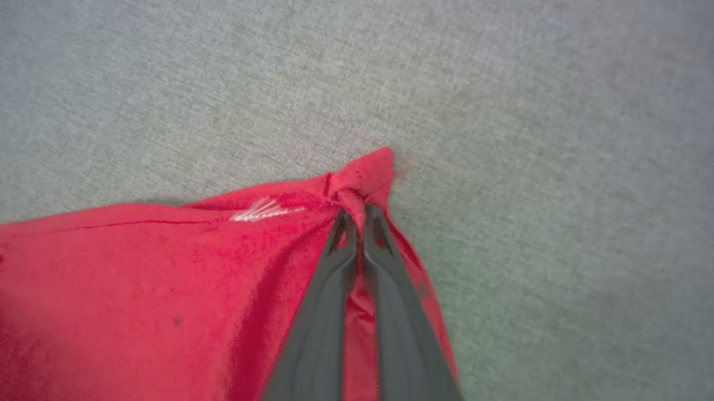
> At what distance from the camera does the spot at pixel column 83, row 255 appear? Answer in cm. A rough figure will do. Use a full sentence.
Relative to the camera, the spot at pixel column 83, row 255 sits at a depth of 11 centimetres.
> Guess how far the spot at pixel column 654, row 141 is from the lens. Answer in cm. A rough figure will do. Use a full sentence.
Measured from the camera, the spot at pixel column 654, row 141 is 10 centimetres away.
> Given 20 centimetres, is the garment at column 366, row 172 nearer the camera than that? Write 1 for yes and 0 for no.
1
